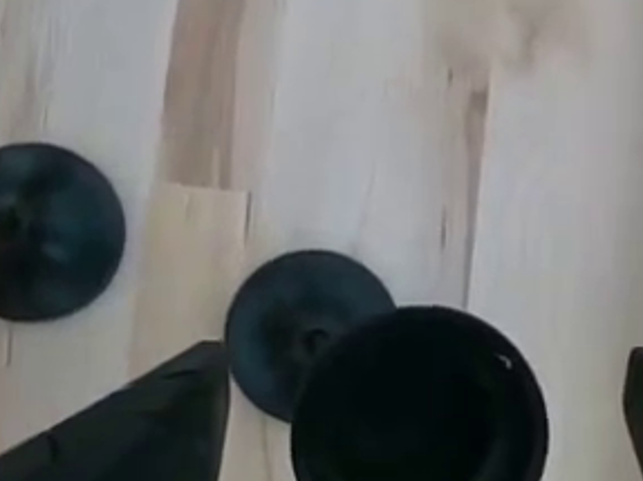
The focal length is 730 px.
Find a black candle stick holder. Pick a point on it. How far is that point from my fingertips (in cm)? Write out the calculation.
Where the fingertips would meet: at (433, 375), depth: about 10.9 cm
Black candle stick holder: at (397, 383), depth: about 9.4 cm
Ahead = object depth - fingertip depth = 9.4 - 10.9 = -1.5 cm
Right of the fingertips: about -0.6 cm
Down from the fingertips: about -0.1 cm
Straight-line distance = sqrt(ahead^2 + right^2 + down^2) = sqrt((-1.5)^2 + (-0.6)^2 + (-0.1)^2) = 1.6 cm
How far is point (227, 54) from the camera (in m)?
0.291
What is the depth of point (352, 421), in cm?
9.3
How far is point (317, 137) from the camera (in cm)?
29.3
